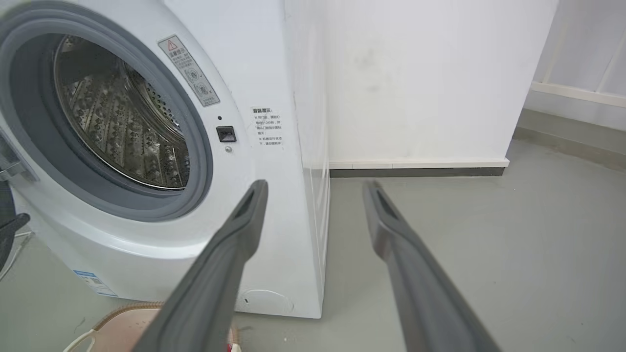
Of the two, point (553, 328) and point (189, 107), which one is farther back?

point (553, 328)

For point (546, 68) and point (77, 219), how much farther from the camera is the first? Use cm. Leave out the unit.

62.0

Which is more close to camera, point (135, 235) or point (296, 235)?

point (296, 235)

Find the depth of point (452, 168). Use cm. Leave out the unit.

94.1

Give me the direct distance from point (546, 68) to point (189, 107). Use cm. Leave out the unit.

155.0

